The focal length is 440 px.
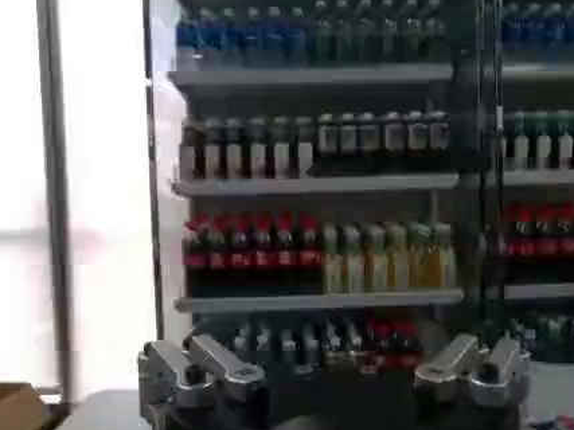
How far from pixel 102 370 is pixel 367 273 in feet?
4.360

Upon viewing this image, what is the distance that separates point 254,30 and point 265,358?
104.2cm

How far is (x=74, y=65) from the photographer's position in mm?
1913

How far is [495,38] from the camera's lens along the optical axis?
3.859 feet

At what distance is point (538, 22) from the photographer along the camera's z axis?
1.409 meters

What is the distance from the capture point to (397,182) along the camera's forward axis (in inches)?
52.93

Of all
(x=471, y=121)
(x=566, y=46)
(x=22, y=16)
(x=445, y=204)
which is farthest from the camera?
(x=22, y=16)

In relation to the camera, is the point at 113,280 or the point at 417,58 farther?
the point at 113,280

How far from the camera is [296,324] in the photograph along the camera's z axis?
5.072ft

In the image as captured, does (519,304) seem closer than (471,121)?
No

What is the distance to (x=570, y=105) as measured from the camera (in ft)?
5.427

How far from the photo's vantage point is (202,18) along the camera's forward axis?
55.48 inches

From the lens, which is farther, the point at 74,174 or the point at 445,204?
the point at 74,174

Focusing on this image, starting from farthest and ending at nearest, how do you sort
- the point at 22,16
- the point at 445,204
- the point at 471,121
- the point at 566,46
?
1. the point at 22,16
2. the point at 445,204
3. the point at 566,46
4. the point at 471,121

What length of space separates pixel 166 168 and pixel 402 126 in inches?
28.99

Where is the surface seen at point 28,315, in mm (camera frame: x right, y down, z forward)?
(-1142, 443, 1984)

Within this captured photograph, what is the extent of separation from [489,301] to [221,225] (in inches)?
32.73

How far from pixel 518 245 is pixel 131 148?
155.4 centimetres

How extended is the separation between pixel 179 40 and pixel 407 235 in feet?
3.151

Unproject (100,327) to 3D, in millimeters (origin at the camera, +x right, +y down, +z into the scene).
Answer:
(-822, 494, 1971)

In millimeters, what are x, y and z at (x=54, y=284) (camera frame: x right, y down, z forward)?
(-1010, 301, 1947)

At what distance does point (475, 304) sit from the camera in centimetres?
128.2

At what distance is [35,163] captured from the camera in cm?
194.7
